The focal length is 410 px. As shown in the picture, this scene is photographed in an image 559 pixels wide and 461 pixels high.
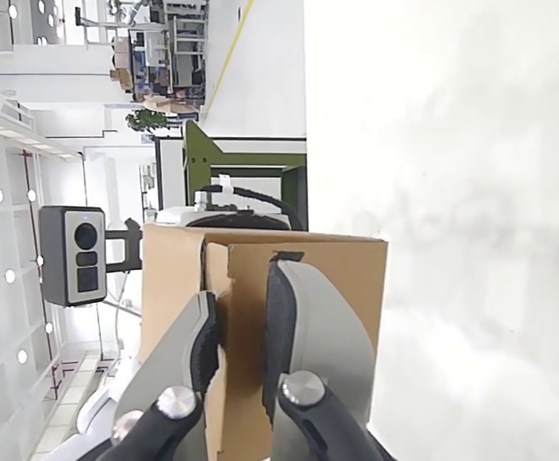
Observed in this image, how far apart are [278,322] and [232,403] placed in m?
0.045

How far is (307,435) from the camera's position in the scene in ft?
0.250

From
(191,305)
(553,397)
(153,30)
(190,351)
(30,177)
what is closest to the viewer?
(190,351)

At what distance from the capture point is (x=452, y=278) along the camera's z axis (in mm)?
333

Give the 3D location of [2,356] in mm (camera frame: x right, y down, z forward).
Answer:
(-3852, 1704, 5141)

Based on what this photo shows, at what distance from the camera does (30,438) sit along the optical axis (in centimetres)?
514.0

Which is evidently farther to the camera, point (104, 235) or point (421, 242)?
point (421, 242)

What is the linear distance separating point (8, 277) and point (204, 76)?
3953mm

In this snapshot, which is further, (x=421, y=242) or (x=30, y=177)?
(x=30, y=177)

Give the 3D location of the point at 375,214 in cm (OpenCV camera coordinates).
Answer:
(10.3, -1.8, 45.3)

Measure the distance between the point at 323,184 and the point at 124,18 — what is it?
199.77 inches

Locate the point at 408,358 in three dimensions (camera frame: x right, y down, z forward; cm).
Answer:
(12.9, 12.7, 39.5)

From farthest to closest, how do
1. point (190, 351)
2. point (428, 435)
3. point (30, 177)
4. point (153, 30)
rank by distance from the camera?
point (30, 177)
point (153, 30)
point (428, 435)
point (190, 351)

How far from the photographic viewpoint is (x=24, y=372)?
5519mm

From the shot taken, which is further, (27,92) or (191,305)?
(27,92)

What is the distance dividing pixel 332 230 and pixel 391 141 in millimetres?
178

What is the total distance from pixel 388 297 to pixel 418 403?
4.43 inches

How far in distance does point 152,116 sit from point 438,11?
16.882ft

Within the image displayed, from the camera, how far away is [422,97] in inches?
14.44

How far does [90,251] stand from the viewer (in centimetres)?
26.9

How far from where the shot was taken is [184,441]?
2.96 inches

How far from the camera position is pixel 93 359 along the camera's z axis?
19.439ft

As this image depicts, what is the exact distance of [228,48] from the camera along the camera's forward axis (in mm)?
3775
